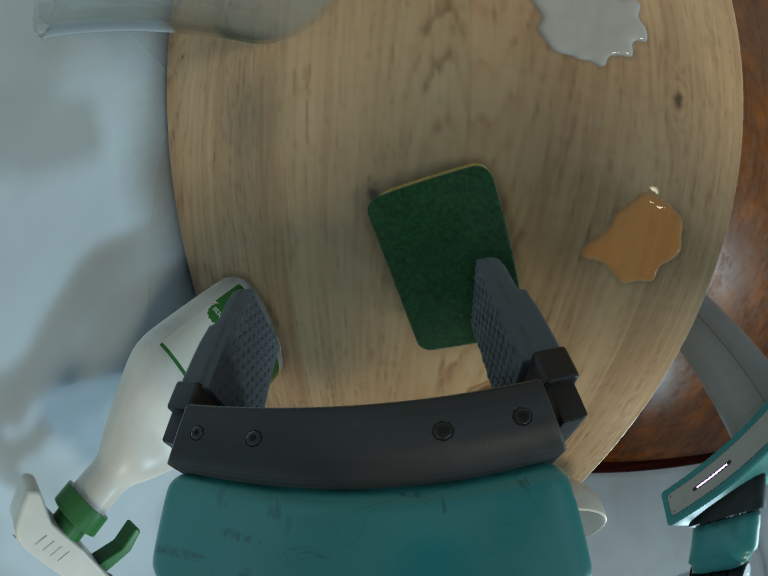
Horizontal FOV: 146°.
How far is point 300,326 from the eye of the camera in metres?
0.24

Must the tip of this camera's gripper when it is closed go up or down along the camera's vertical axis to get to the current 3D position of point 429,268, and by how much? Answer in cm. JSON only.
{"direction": "up", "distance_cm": 1.9}

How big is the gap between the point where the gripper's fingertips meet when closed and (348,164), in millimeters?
94

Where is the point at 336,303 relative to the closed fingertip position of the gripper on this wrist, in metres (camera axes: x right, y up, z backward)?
(-0.027, -0.003, -0.090)

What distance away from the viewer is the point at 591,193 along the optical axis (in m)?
0.14

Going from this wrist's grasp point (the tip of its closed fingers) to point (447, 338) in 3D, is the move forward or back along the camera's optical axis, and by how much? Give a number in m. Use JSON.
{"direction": "forward", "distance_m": 0.038}

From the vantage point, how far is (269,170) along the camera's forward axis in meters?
0.19

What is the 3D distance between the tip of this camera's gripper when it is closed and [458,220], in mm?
60

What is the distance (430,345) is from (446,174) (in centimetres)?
9.7

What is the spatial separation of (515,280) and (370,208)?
82 millimetres

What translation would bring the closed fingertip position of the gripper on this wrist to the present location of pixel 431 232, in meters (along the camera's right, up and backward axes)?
(0.031, 0.036, -0.013)

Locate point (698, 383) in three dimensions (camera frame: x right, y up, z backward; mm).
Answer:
(1618, -491, -879)

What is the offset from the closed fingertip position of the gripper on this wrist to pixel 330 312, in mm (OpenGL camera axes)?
(-33, -10, -95)

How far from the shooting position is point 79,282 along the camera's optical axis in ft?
0.47

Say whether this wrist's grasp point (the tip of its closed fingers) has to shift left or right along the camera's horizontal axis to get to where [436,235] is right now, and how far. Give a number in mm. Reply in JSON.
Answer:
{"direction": "right", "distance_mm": 34}

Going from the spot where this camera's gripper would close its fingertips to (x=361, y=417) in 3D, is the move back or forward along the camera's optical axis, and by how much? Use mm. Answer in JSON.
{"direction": "back", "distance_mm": 68}

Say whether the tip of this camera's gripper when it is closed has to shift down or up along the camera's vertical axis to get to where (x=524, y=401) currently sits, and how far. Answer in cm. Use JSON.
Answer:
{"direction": "down", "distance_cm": 1.7}

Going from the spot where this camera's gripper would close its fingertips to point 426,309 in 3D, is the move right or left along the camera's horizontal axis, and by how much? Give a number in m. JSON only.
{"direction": "right", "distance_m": 0.031}

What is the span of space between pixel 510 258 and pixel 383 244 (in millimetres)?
65

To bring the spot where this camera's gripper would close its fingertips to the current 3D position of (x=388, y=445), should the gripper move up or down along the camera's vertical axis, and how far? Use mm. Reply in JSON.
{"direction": "down", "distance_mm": 24}
